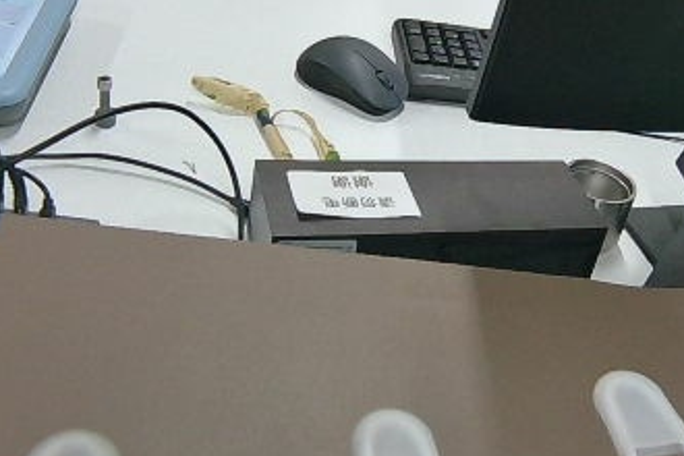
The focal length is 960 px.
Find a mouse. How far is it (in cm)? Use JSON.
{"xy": [351, 69], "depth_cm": 84.0}
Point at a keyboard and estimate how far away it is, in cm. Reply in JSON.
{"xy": [438, 57], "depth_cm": 91.2}
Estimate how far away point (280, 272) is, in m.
0.484
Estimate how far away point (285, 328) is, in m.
0.452
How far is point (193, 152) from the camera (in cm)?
73.5
